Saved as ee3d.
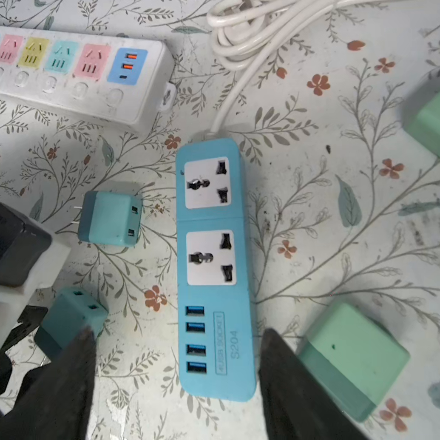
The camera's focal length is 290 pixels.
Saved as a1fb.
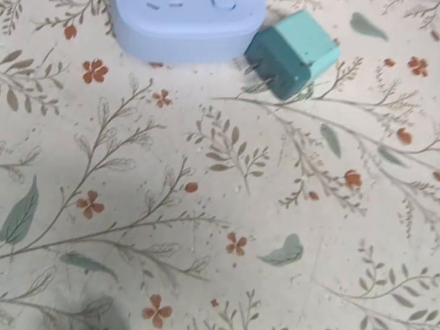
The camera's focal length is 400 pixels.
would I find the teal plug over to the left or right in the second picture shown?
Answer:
right
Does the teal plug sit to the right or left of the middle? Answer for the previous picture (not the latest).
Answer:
left
